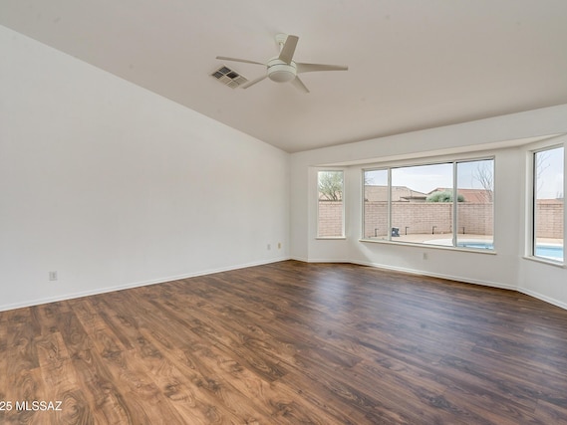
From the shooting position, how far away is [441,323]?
3.10 meters

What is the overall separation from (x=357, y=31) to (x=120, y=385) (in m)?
3.63

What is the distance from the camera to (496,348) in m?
2.54

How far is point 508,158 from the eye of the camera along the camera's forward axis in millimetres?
4359

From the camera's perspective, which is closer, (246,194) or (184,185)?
(184,185)

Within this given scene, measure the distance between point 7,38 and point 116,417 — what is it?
464cm

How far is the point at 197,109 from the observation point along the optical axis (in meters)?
5.28

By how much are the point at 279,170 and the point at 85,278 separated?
4223 millimetres

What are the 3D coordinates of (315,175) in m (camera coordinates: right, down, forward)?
(0.75, -0.85, 6.61)

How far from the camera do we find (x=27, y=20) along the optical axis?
356cm

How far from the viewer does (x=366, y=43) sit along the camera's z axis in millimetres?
2906

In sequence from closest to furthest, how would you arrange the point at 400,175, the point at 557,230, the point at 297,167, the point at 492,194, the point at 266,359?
the point at 266,359 → the point at 557,230 → the point at 492,194 → the point at 400,175 → the point at 297,167

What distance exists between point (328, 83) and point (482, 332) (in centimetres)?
339

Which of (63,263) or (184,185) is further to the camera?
(184,185)

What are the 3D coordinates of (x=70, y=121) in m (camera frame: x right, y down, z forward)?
(-2.98, -1.27, 4.15)

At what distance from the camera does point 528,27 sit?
236cm

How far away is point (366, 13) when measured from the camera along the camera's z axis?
8.33ft

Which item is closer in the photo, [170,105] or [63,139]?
[63,139]

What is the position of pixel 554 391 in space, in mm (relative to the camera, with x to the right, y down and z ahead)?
(1914, 1264, 1945)

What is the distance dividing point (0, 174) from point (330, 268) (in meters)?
5.26

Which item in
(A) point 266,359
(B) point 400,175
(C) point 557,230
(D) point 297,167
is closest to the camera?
(A) point 266,359

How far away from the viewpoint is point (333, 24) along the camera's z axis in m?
2.74

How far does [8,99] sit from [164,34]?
220cm
